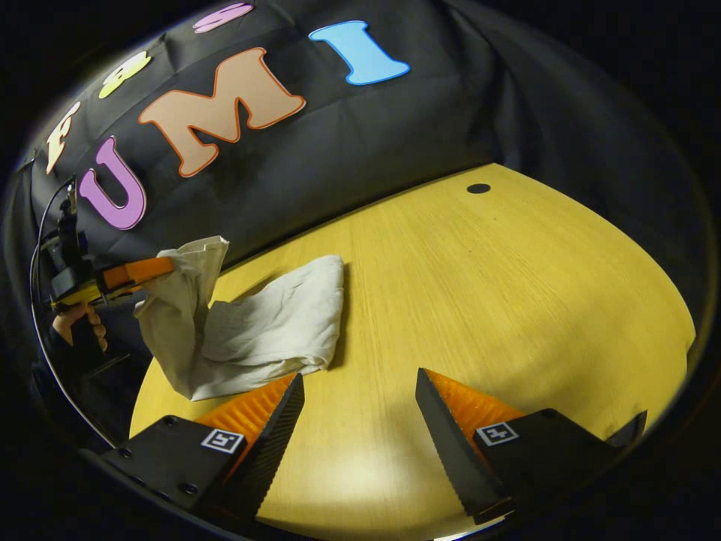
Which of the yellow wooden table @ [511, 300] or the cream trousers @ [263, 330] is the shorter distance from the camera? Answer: the yellow wooden table
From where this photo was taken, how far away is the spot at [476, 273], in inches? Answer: 11.8 inches
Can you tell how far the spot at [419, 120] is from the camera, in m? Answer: 0.460 metres
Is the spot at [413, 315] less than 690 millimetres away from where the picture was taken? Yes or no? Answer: yes
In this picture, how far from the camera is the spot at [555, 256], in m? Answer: 0.251 metres
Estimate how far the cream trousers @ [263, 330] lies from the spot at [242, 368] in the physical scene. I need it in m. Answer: 0.079 metres
